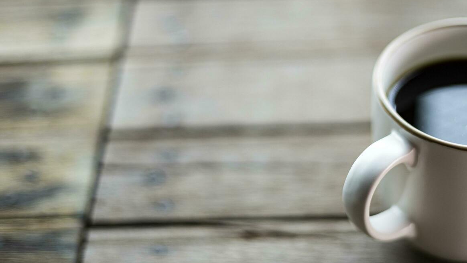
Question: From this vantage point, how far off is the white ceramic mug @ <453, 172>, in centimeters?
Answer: 38.2 centimeters

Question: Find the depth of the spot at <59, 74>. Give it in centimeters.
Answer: 56.1 centimeters

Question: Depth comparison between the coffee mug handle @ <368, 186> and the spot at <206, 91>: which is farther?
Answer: the spot at <206, 91>

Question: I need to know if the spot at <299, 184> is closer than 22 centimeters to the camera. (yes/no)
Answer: no

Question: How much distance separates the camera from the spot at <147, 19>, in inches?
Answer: 23.8 inches

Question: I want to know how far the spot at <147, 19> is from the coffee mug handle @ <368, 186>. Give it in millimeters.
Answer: 274 millimeters

